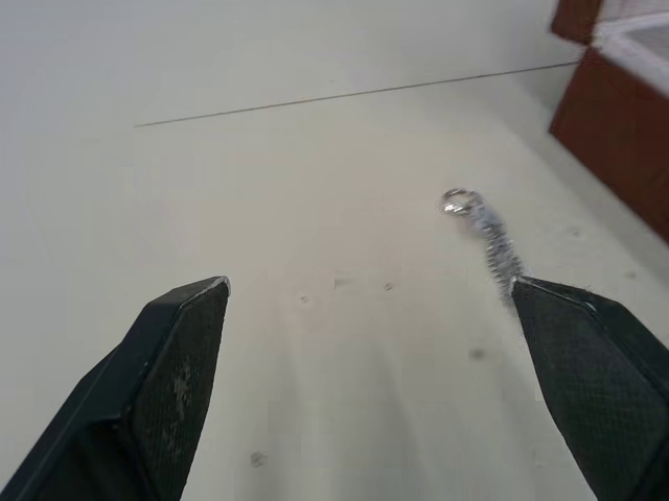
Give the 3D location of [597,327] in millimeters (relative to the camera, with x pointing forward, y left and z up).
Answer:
(69, -44, -13)

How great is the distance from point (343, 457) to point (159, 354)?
0.299ft

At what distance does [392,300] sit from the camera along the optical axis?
171 mm

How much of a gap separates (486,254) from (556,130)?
107 millimetres

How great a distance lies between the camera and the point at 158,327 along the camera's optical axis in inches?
2.69

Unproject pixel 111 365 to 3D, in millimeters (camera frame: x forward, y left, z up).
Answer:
(61, 34, -17)

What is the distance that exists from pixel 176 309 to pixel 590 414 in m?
0.075

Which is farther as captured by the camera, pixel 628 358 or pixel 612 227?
pixel 612 227

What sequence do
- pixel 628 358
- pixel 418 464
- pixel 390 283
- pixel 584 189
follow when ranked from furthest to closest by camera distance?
1. pixel 584 189
2. pixel 390 283
3. pixel 418 464
4. pixel 628 358

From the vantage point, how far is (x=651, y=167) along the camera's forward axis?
0.620ft

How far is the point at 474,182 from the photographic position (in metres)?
0.216

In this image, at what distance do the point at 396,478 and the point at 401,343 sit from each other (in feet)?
0.154

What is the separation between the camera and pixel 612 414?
0.215ft

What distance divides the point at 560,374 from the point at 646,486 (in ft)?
0.073

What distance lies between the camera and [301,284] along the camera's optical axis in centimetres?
17.6

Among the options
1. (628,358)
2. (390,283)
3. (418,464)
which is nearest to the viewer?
(628,358)

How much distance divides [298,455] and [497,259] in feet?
0.380

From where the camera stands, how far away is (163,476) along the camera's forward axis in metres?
0.063

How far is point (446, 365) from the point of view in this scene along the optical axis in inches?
6.02

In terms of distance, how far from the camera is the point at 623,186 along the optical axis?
0.204 meters

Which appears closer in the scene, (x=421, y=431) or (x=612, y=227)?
(x=421, y=431)

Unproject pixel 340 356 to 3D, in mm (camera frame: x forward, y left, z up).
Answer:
(155, -2, -40)

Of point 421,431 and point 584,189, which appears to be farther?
point 584,189
